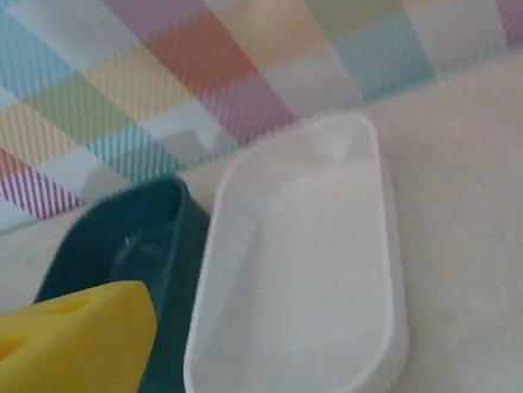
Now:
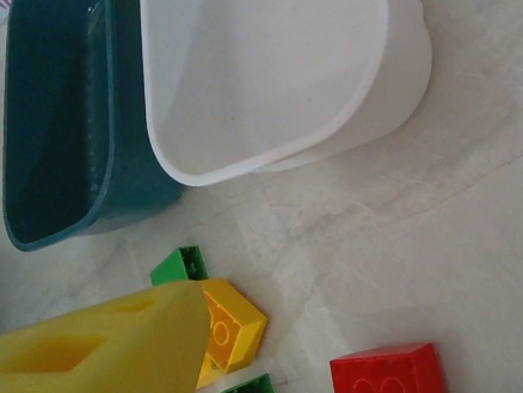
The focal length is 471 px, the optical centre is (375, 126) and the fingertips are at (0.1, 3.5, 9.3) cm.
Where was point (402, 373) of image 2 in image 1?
out of view
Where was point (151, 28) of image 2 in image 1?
[206, 284]
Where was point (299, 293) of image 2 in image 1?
out of view
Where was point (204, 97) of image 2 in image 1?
[227, 345]
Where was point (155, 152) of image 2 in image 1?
[186, 387]
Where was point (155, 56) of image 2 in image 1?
[204, 307]
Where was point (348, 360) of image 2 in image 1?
out of view
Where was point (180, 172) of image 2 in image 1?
out of view
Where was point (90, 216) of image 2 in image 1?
out of view
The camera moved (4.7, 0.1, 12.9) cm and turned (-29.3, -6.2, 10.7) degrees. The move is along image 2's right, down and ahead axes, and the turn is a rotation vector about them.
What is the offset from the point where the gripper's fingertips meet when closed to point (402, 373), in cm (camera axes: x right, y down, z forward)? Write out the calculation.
Same point in image 1: out of view, so can't triangulate
Depth ≈ 20.4 cm
Right of the camera = (x - centre x) * depth / focal length = (402 - 375) * 20.4 / 471 = 1.2 cm
Down from the camera = (y - centre y) * depth / focal length = (373 - 126) * 20.4 / 471 = 10.7 cm
Offset = (right, down, depth) - fingertips = (1.2, 10.7, 20.4) - (0.1, 3.5, 9.3) = (1.1, 7.2, 11.1) cm
Is that point where the fingertips would close? no
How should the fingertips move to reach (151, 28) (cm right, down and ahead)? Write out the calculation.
Same point in image 1: (206, 284)
Lens distortion: small
With the camera's turn undone = (206, 284) rotated by (29.3, 6.2, -10.7) degrees = (276, 59)
Shift in x = 276 - 151 = 125 px
Pixels from centre = 276 - 375 = -99 px
Depth = (focal length * move right - pixels from centre * move ahead) / shift = (471 * 4.7 - (-99) * 12.9) / 125 = (2213.7 - (-1277.1)) / 125 = 3490.8 / 125 = 27.9 cm
Right of the camera ≈ -13.4 cm
Down from the camera ≈ -5.9 cm
Offset = (right, down, depth) - fingertips = (-13.4, -5.9, 27.9) - (0.1, 3.5, 9.3) = (-13.5, -9.4, 18.6) cm
Is that point where the fingertips would close? no
